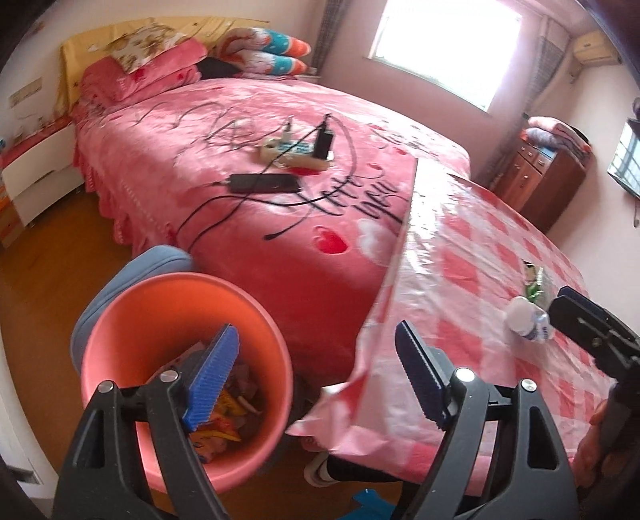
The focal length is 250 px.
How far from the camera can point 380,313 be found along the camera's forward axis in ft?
0.680

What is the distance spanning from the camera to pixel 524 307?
0.190m

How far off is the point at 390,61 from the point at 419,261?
2.940 meters

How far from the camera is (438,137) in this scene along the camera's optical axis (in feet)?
4.297

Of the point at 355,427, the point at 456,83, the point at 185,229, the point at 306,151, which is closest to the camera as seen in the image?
the point at 355,427

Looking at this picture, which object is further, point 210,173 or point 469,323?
point 210,173

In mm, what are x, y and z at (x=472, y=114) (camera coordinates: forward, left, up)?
(1818, -1618, 1522)

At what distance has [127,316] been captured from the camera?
7.92 inches

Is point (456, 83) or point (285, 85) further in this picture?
point (456, 83)

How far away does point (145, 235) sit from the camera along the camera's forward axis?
486 millimetres

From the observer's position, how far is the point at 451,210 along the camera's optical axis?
1.134ft

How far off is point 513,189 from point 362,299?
2038mm

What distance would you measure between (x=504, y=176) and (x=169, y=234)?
2592mm

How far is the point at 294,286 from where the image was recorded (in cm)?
33.0

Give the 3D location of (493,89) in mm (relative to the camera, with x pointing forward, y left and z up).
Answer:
(1548, -1820, 1769)

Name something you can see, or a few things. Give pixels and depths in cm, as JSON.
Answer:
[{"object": "bin", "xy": [256, 316], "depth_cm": 23.9}]

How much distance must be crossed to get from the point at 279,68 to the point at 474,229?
1937 millimetres

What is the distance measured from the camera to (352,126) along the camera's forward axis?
843 millimetres
